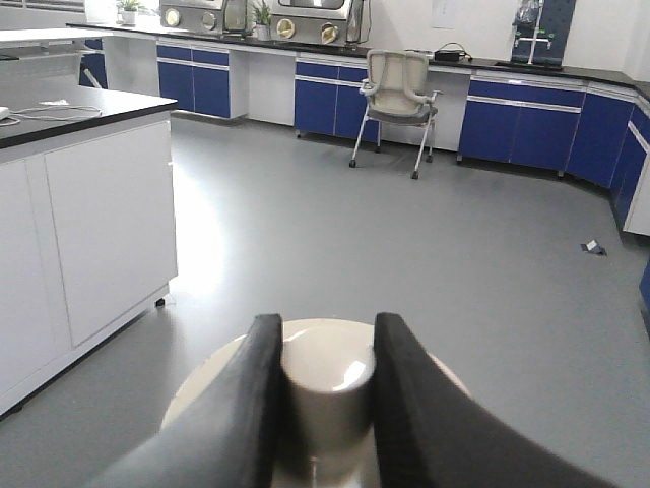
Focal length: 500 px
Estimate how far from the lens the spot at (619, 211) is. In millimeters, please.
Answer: About 3007 mm.
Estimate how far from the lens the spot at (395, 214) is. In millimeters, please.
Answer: About 3006 mm.
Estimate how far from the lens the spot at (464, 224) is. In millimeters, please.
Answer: About 2924 mm.
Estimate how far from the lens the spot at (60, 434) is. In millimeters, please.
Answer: About 1378 mm.
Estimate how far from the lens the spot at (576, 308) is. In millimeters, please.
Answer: About 2122 mm.
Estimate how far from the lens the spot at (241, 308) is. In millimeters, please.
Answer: About 1987 mm.
